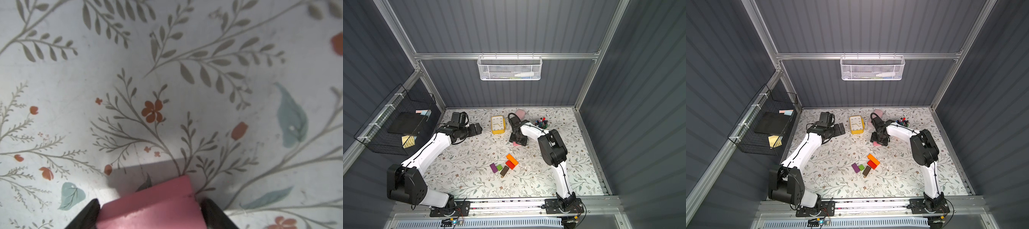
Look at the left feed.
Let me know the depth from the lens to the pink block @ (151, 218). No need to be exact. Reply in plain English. In camera coordinates, the pink block @ (151, 218) has a depth of 0.08 meters.
